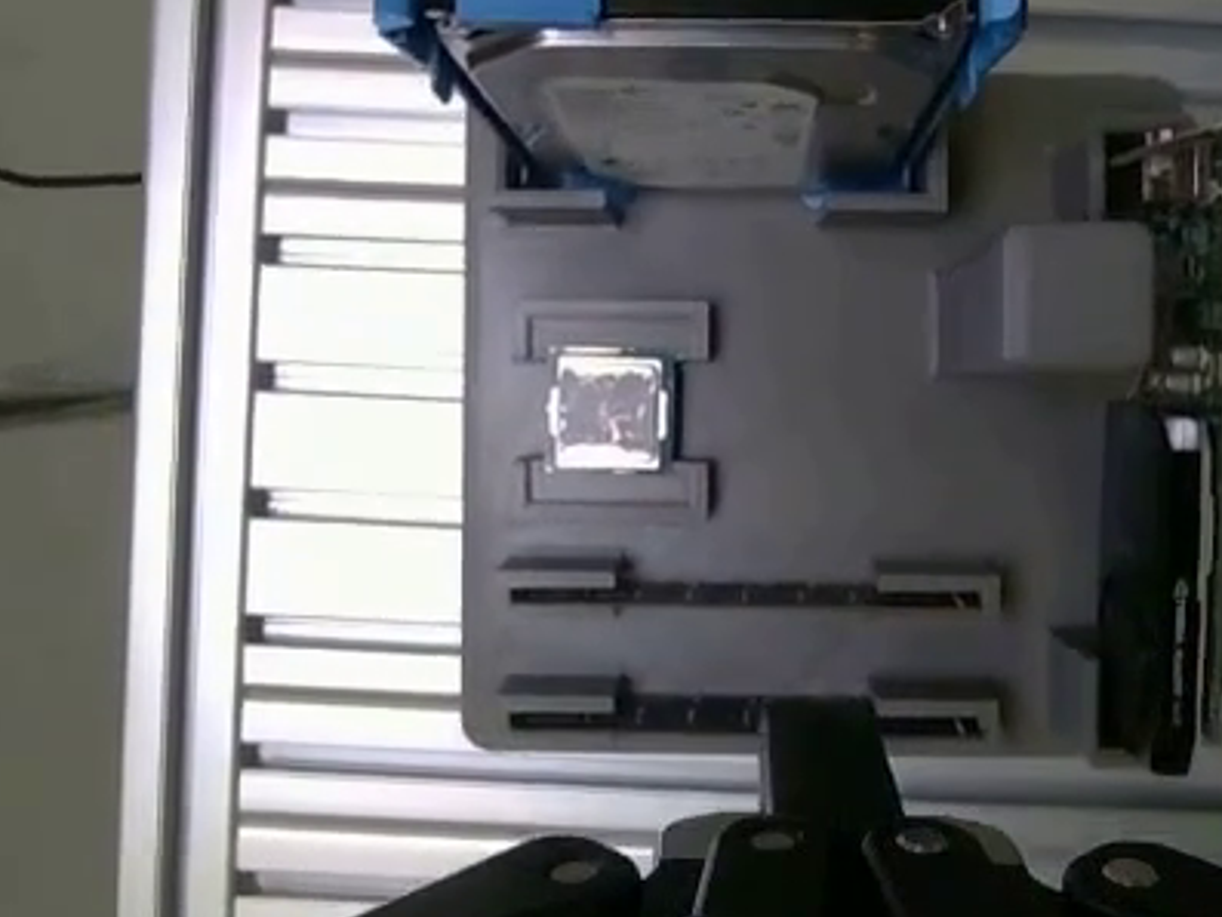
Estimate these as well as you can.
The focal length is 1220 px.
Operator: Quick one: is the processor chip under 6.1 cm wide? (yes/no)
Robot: yes
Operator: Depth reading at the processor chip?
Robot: approx. 35.6 cm
